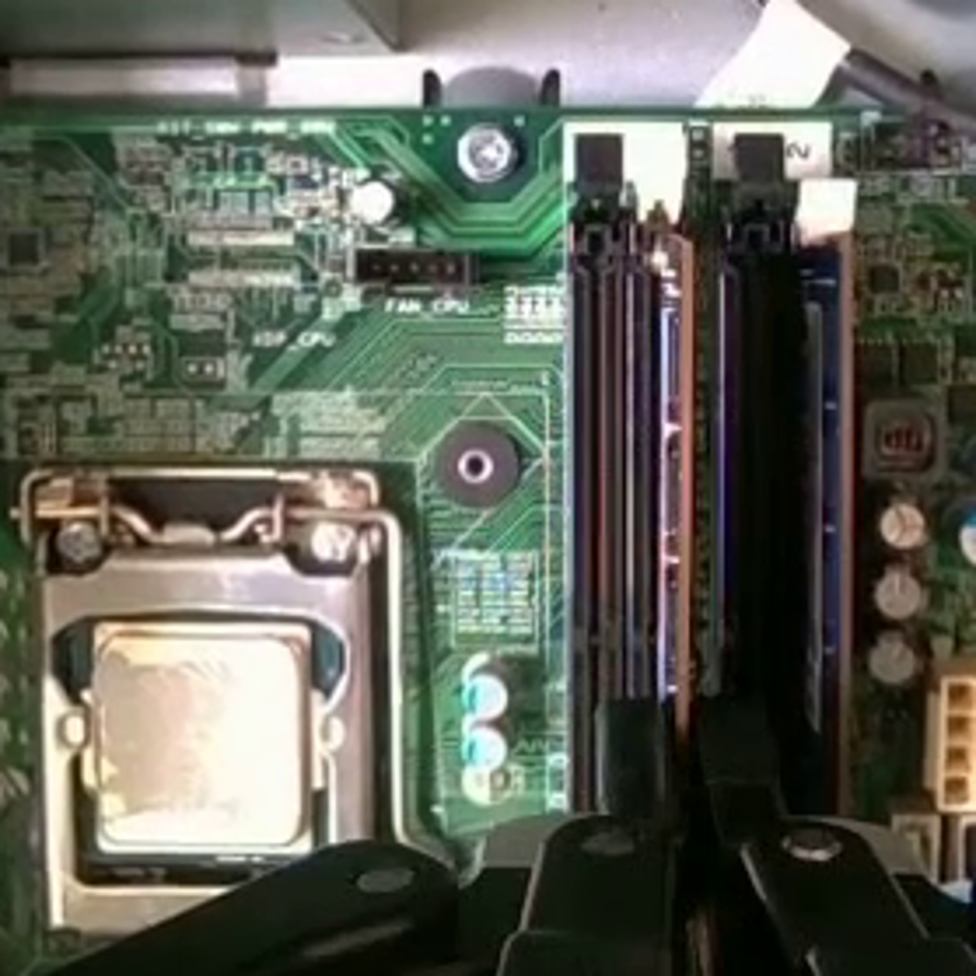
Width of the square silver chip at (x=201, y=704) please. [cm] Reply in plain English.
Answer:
The breadth of the square silver chip at (x=201, y=704) is about 3.1cm.
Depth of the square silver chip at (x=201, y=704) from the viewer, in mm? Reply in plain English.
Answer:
The camera sees the square silver chip at (x=201, y=704) at a depth of 191mm.
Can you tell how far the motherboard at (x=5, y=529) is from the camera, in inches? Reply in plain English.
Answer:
The depth of the motherboard at (x=5, y=529) is 7.7in.
